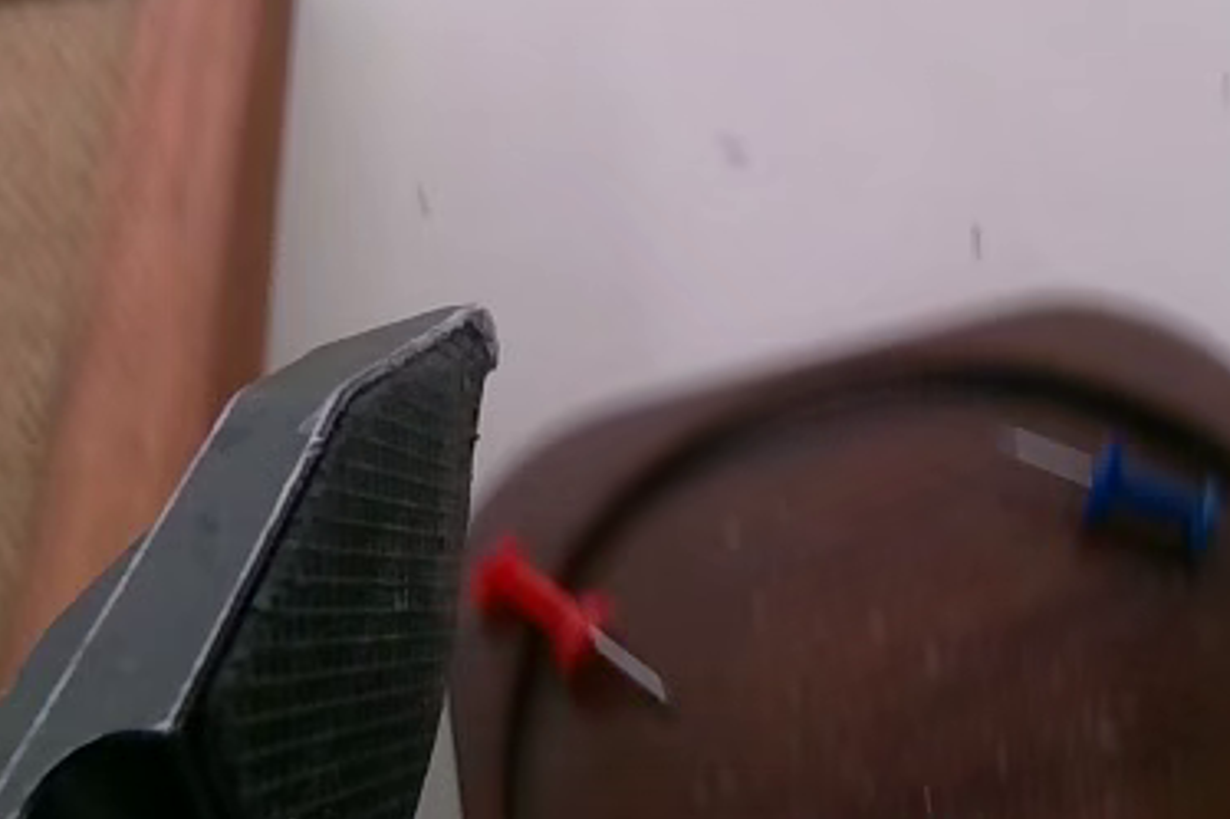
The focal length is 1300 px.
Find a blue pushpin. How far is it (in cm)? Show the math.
Pixel: (1119, 485)
Endpoints: (1017, 458), (1214, 520)
Span in pixels = √((1214 − 1017)² + (520 − 458)²) = 207 px
Real span ≈ 2.1 cm
Depth = focal length × real span / span in pixels = 1300 × 2.1 / 207 = 13.2 cm
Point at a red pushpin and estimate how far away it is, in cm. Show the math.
Pixel: (511, 583)
Endpoints: (481, 561), (665, 693)
Span in pixels = √((665 − 481)² + (693 − 561)²) = 226 px
Real span ≈ 2.4 cm
Depth = focal length × real span / span in pixels = 1300 × 2.4 / 226 = 13.8 cm
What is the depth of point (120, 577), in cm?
6.3
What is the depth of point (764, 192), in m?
0.180
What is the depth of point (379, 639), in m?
0.075
